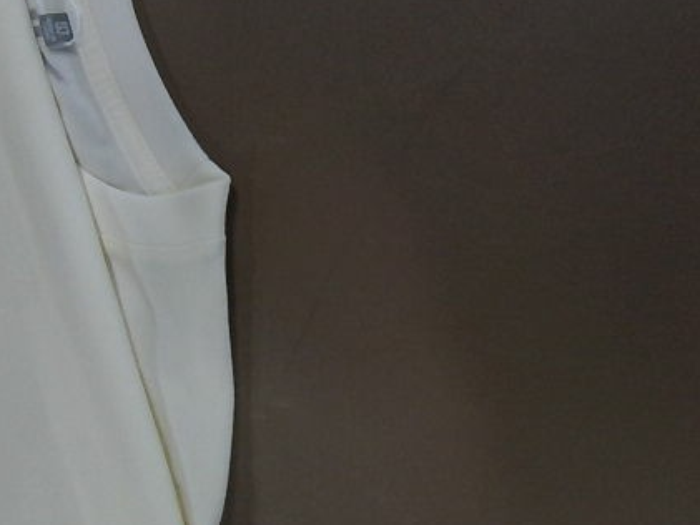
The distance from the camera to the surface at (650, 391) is 24.9 cm.
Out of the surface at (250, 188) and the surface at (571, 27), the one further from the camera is the surface at (250, 188).
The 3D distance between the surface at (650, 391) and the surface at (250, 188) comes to 15.8 cm.
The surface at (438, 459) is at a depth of 27.3 cm.
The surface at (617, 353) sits 25.2 cm from the camera.
